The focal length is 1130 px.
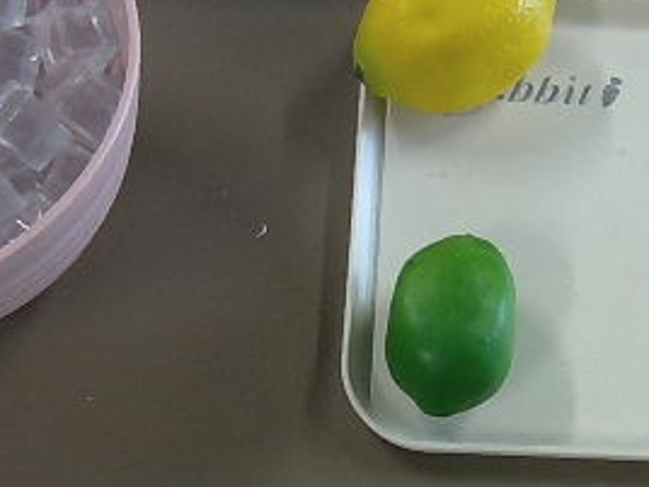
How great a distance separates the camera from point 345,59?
0.517 m

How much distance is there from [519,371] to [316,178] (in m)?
0.122

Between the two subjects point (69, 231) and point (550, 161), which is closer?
point (69, 231)

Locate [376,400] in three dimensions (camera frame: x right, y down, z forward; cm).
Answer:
(2.0, 6.1, 43.5)

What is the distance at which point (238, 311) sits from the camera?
458 millimetres

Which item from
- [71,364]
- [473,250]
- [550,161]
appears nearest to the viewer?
[473,250]

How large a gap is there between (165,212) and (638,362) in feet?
0.669

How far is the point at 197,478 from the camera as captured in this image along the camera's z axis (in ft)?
1.394

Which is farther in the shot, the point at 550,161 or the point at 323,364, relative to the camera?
the point at 550,161

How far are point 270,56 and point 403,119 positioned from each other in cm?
6.8

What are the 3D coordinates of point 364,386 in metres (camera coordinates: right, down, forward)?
(0.015, 0.055, 0.436)

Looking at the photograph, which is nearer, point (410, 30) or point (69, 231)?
point (69, 231)

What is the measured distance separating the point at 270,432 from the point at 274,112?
0.484ft

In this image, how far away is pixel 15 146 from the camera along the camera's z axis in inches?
16.68

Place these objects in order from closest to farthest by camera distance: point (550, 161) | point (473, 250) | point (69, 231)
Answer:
point (69, 231)
point (473, 250)
point (550, 161)

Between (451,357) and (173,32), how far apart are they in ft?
0.700

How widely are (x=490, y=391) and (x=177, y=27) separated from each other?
0.228 m

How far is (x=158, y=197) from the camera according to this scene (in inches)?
19.07

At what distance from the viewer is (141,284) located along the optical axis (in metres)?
0.465

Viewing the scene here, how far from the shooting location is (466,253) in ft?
1.371

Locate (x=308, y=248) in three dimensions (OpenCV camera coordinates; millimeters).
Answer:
(-6, 2, 472)

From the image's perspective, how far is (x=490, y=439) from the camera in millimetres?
427

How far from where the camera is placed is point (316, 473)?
425 mm
